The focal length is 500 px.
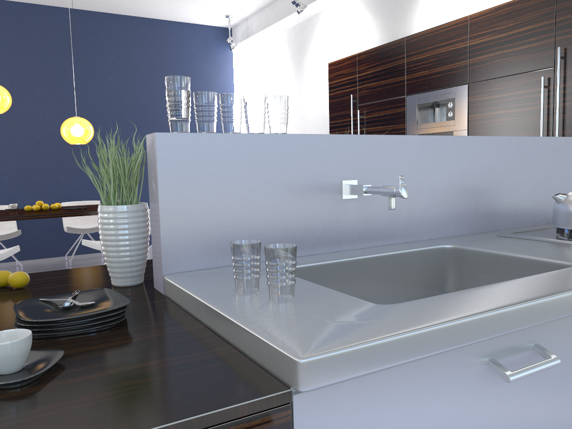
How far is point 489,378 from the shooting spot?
1.01m

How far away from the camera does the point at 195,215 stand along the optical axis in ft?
4.62

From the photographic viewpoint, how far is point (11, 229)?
6.31 metres

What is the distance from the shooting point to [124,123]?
24.4 feet

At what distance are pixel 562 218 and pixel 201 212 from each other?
4.13 feet

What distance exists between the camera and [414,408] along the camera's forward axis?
2.97 feet

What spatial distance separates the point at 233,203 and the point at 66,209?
4.74 metres

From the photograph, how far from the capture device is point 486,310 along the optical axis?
0.96 meters

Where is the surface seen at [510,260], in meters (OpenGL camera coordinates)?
(0.71, -0.14, -1.56)

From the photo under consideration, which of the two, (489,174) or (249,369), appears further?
(489,174)

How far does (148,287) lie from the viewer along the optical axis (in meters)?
1.47

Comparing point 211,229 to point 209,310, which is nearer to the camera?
point 209,310

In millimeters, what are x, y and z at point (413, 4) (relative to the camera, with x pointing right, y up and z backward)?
(1297, 2147, -5057)

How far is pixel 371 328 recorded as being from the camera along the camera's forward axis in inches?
34.3

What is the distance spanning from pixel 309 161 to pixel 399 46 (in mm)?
4084

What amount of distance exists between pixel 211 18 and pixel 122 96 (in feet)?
5.94

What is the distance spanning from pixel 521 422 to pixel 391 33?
16.3ft

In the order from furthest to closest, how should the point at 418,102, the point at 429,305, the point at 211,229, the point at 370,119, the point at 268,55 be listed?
the point at 268,55, the point at 370,119, the point at 418,102, the point at 211,229, the point at 429,305

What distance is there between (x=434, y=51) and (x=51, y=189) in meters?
5.38

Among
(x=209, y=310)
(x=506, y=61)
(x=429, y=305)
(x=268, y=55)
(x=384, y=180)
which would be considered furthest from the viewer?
(x=268, y=55)

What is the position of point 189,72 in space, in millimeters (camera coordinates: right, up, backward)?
(-1539, 2258, -7867)

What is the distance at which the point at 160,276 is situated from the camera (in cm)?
139

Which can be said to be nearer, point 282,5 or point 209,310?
point 209,310
